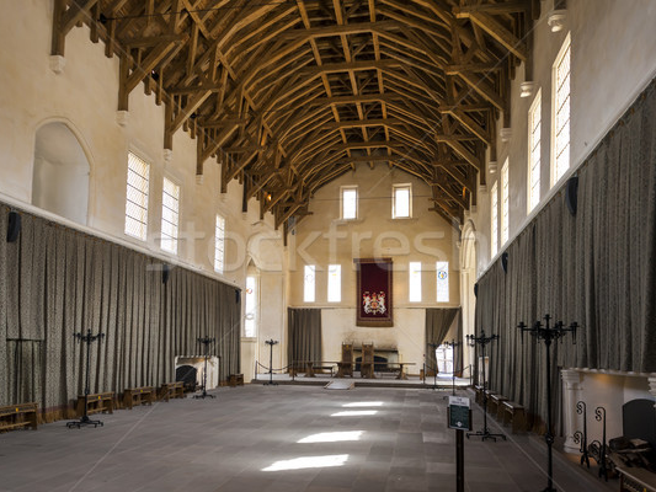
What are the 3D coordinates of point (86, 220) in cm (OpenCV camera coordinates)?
(-487, -51, 1227)

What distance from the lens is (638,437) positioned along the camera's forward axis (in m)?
6.81

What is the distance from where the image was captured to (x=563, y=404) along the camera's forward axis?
878 cm

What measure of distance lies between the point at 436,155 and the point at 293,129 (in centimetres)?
557

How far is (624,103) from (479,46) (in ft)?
27.2

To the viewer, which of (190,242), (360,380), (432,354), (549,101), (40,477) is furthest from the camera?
(432,354)

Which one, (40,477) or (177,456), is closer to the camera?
(40,477)

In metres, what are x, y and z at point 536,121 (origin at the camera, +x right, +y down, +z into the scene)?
(3.98, -2.39, 11.79)

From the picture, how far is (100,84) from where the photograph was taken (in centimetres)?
1272

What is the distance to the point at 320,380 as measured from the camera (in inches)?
920

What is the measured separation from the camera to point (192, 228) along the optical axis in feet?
59.2

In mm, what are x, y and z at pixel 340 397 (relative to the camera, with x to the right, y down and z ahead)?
(334, 4145, 16697)

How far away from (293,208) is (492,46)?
44.9 feet

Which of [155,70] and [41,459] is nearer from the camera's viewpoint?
[41,459]

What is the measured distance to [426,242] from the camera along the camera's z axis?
95.4 ft

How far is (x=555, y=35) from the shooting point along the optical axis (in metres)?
9.88

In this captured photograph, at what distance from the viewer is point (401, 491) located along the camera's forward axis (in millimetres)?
5874

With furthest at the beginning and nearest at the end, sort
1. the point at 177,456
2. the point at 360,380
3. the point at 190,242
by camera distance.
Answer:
1. the point at 360,380
2. the point at 190,242
3. the point at 177,456

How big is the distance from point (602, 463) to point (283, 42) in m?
14.8

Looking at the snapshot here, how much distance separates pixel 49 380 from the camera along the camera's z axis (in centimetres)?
1077

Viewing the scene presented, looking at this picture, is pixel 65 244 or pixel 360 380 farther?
pixel 360 380

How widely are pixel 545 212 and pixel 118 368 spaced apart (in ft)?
30.6

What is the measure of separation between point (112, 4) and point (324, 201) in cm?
1824
